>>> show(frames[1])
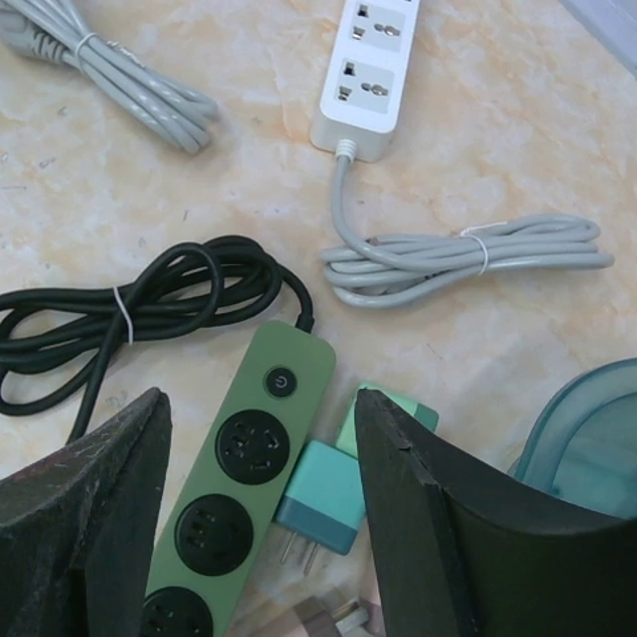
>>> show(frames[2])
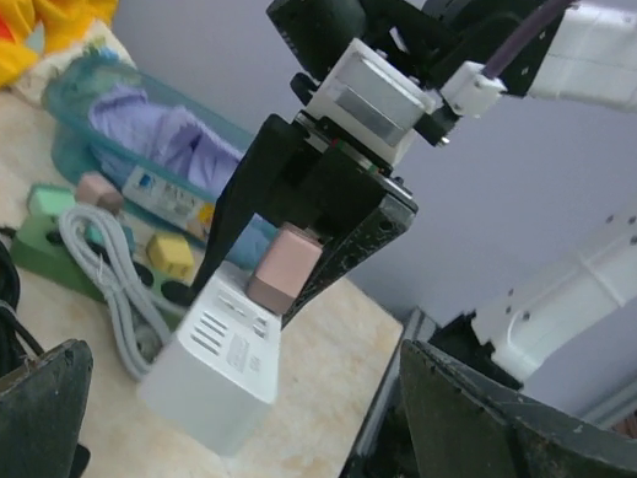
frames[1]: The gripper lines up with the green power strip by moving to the left.
